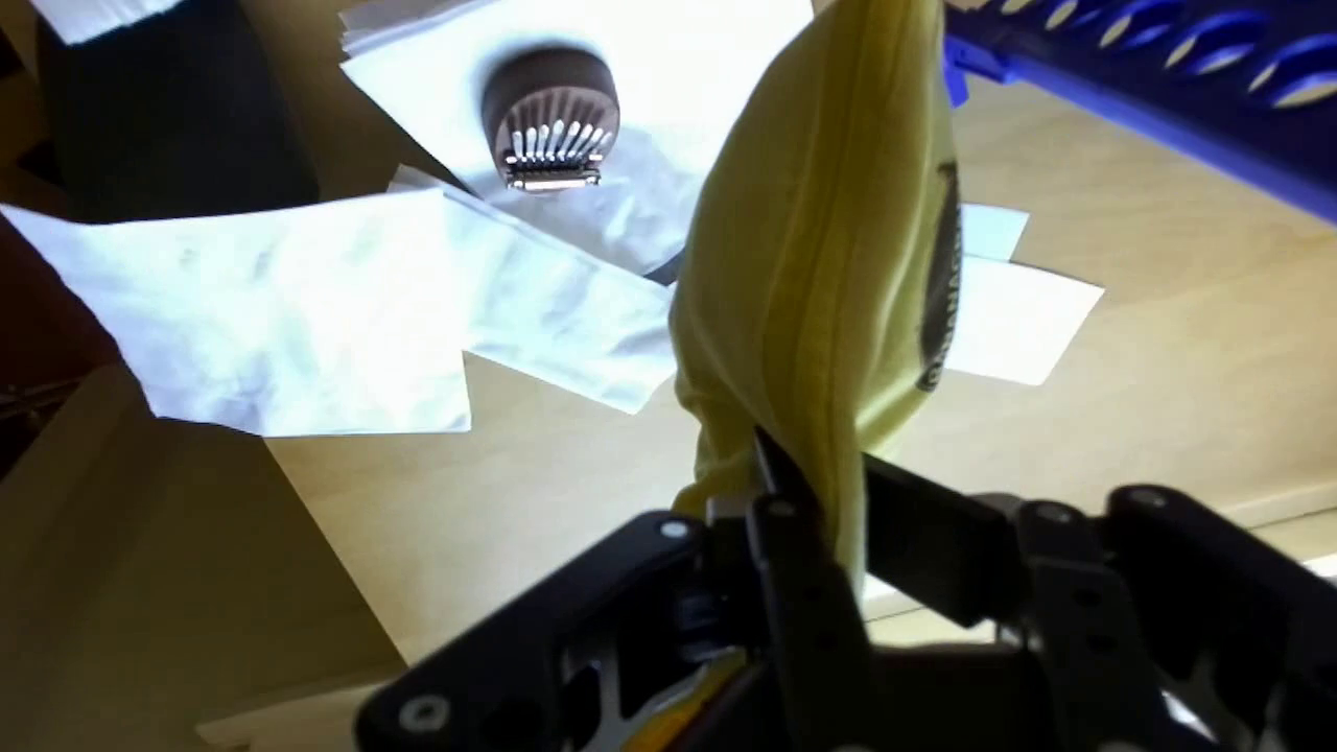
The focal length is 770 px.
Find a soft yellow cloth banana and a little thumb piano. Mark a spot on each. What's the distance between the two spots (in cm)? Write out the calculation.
Soft yellow cloth banana: at (825, 260), depth ≈ 13.5 cm
Little thumb piano: at (553, 120), depth ≈ 28.6 cm
Difference across the image ≈ 10.5 cm
Depth difference = 28.6 − 13.5 = 15.1 cm
Distance = √(difference across the image² + depth difference²) = √(10.5² + 15.1²) = 18.4 cm
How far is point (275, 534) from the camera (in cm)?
83.3
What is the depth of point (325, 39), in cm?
31.7
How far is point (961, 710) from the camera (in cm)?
8.5
